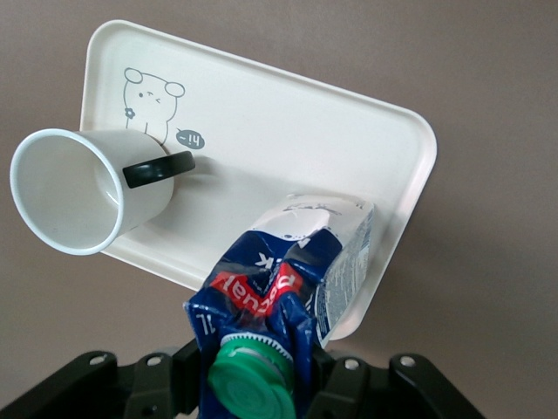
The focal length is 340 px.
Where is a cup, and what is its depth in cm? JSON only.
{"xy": [83, 191], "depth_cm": 30.7}
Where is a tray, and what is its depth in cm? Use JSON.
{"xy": [288, 148], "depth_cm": 29.0}
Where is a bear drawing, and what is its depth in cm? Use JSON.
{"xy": [150, 94], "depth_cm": 30.2}
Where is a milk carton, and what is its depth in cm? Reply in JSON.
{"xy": [291, 279], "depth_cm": 14.2}
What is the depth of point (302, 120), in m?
0.28
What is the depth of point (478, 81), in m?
0.25
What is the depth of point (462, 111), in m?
0.26
